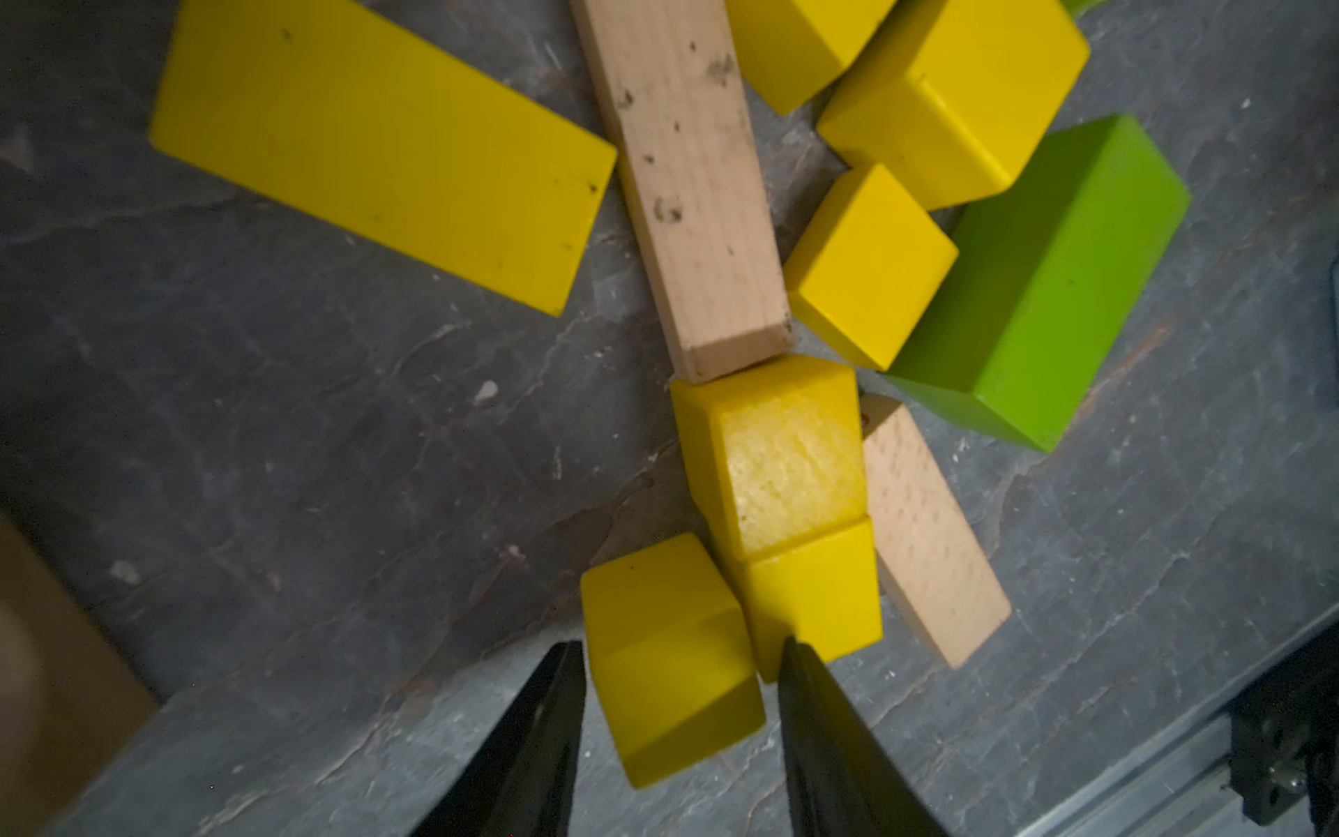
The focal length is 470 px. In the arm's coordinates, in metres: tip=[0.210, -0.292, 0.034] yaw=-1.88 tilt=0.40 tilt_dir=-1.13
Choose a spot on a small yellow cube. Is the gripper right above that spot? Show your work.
Small yellow cube: at (667, 635)
Spot straight below the gripper: (675, 670)
Error right in the image ≈ -0.004 m
Error up in the image ≈ 0.012 m
Image right, in the arm's axes = (cos(yaw), sin(yaw)) = (cos(-1.88), sin(-1.88)) = (-0.304, -0.953)
Image up, in the arm's axes = (-sin(yaw), cos(yaw)) = (0.953, -0.304)
Move = error right × image right + error up × image up = -0.004 × (-0.304, -0.953) + 0.012 × (0.953, -0.304) = (0.013, 0.000) m
New position = tip + move = (0.210, -0.292) + (0.013, 0.000) = (0.223, -0.292) m
Length of the move = √(0.013² + 0.000²) = 0.013 m
Lined up (within 0.02 m)? 0.013 < 0.02, so yes
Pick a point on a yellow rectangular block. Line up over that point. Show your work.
Yellow rectangular block: at (309, 102)
Spot straight below the gripper: (675, 670)
Error right in the image ≈ -0.054 m
Error up in the image ≈ 0.097 m
Image right, in the arm's axes = (cos(yaw), sin(yaw)) = (cos(-1.88), sin(-1.88)) = (-0.304, -0.953)
Image up, in the arm's axes = (-sin(yaw), cos(yaw)) = (0.953, -0.304)
Move = error right × image right + error up × image up = -0.054 × (-0.304, -0.953) + 0.097 × (0.953, -0.304) = (0.109, 0.022) m
New position = tip + move = (0.210, -0.292) + (0.109, 0.022) = (0.319, -0.270) m
Length of the move = √(0.109² + 0.022²) = 0.111 m
Lined up before moving (within 0.02 m)? 0.111 ≥ 0.02, so no
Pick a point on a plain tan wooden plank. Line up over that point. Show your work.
Plain tan wooden plank: at (662, 62)
Spot straight below the gripper: (675, 670)
Error right in the image ≈ 0.000 m
Error up in the image ≈ 0.107 m
Image right, in the arm's axes = (cos(yaw), sin(yaw)) = (cos(-1.88), sin(-1.88)) = (-0.304, -0.953)
Image up, in the arm's axes = (-sin(yaw), cos(yaw)) = (0.953, -0.304)
Move = error right × image right + error up × image up = 0.000 × (-0.304, -0.953) + 0.107 × (0.953, -0.304) = (0.102, -0.033) m
New position = tip + move = (0.210, -0.292) + (0.102, -0.033) = (0.312, -0.325) m
Length of the move = √(0.102² + (-0.033)²) = 0.107 m
Lined up before moving (within 0.02 m)? 0.107 ≥ 0.02, so no
